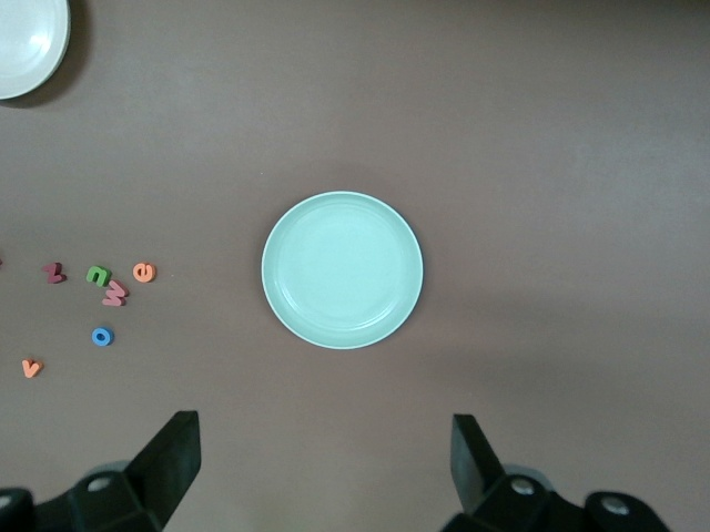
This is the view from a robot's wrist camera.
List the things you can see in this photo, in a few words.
Two plates, small colourful letters, black gripper fingers, grey surface
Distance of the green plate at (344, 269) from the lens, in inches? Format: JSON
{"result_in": 21.6}
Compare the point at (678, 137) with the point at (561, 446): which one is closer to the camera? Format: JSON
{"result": "point at (678, 137)"}
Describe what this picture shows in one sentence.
A pale turquoise plate sits on a plain grey surface with small colourful letters to its left, part of a white plate in the top left corner, and two black gripper fingers at the bottom.
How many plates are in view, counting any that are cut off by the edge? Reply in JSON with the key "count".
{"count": 2}
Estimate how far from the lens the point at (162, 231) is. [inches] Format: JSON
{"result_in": 21.7}
